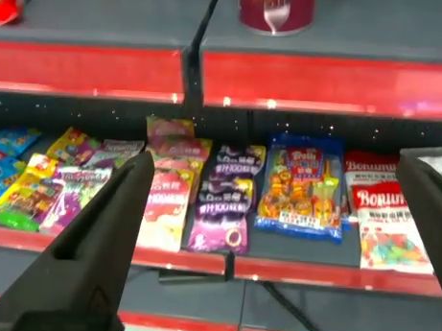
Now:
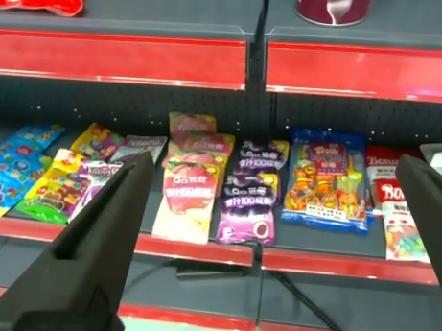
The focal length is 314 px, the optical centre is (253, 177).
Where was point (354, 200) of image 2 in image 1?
[329, 206]
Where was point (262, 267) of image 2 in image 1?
[235, 275]
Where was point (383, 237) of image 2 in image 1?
[357, 245]
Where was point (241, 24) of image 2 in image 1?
[177, 33]
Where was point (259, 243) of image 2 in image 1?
[231, 251]
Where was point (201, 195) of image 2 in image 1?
[174, 201]
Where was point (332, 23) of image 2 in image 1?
[272, 33]
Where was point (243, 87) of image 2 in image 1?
[181, 99]
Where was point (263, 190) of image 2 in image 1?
[237, 196]
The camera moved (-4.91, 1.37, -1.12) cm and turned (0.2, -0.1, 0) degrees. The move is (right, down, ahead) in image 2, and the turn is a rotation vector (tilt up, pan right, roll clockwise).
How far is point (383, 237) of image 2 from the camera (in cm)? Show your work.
Match in image 1: (357, 245)
Lens distortion: small
Without the rotation = (357, 245) rotated by (-0.2, 0.1, 0) degrees = (358, 246)
Parallax in x = 358 - 383 = -25 px
Pixels from centre = 358 - 253 = 105 px
Depth = (focal length × move right - pixels from centre × move ahead) / parallax = (314 × (-4.91) - 105 × (-1.12)) / (-25) = (-1541.74 - (-117.6)) / (-25) = -1424.14 / (-25) = 57.0 cm
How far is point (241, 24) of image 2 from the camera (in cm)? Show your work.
Match in image 1: (177, 33)
Lens distortion: small
Without the rotation = (177, 33) rotated by (-0.2, 0.1, 0) degrees = (178, 34)
Parallax in x = 178 - 241 = -63 px
Pixels from centre = 178 - 253 = -75 px
Depth = (focal length × move right - pixels from centre × move ahead) / parallax = (314 × (-4.91) - (-75) × (-1.12)) / (-63) = (-1541.74 - 84) / (-63) = -1625.74 / (-63) = 25.8 cm
